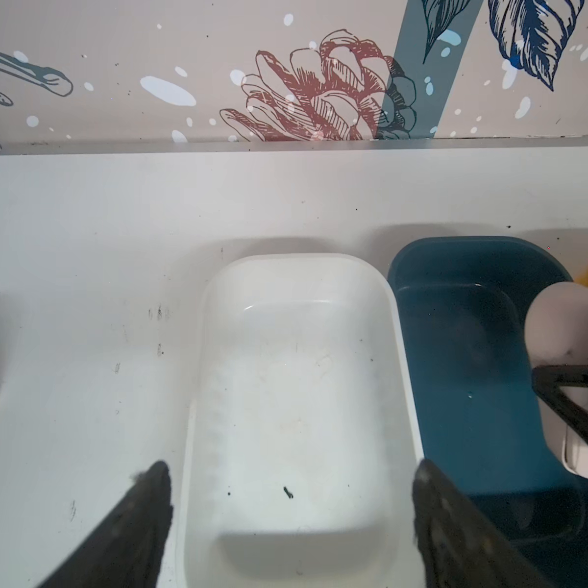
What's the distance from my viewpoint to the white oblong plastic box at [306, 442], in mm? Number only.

285

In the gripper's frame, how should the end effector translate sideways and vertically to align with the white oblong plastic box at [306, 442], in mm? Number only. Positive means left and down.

[-15, 152]

